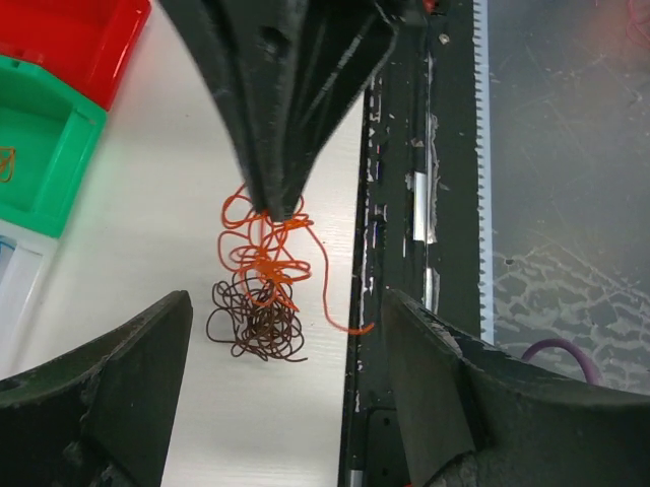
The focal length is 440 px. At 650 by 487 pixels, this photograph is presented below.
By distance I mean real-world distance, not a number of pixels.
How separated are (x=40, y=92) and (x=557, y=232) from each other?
49.0cm

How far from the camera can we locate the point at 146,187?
0.39 metres

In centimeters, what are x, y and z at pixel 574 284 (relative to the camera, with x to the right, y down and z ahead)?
(24.1, 4.0, 44.4)

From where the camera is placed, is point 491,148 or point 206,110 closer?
point 206,110

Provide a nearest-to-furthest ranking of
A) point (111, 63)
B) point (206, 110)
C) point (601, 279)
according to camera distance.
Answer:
1. point (111, 63)
2. point (206, 110)
3. point (601, 279)

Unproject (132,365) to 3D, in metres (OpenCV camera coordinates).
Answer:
(-0.041, 0.026, 0.091)

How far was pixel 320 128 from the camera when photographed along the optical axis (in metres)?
0.16

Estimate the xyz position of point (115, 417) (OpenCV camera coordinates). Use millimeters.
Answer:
(-41, 34, 82)

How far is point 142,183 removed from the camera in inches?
15.51

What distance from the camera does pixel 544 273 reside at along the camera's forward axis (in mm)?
441

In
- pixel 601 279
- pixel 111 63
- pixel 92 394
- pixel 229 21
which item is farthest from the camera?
pixel 601 279

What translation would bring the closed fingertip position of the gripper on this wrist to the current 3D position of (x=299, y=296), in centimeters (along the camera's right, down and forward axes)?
(-1.1, 2.9, 24.9)

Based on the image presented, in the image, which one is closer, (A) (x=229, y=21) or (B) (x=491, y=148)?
(A) (x=229, y=21)

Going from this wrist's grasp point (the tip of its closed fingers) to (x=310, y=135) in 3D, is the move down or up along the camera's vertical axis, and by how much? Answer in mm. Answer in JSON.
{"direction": "up", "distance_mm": 57}

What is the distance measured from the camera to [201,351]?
0.37 m

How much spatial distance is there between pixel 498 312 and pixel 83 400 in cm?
40.9

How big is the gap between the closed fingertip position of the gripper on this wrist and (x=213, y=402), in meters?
0.26

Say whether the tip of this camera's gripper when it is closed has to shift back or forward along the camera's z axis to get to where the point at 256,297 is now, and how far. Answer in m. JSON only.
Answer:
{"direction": "forward", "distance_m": 0.239}

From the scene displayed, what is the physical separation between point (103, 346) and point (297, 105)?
8.6 centimetres

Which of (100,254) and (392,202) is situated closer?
(100,254)

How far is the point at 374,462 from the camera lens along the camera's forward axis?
14.57 inches

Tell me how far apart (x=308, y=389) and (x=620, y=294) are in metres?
0.32

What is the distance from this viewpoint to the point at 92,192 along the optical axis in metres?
0.38

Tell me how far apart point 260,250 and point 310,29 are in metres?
0.28

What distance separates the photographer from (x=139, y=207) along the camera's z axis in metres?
0.39

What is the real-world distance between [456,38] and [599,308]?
1.031 feet

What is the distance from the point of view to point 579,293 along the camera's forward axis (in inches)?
17.43
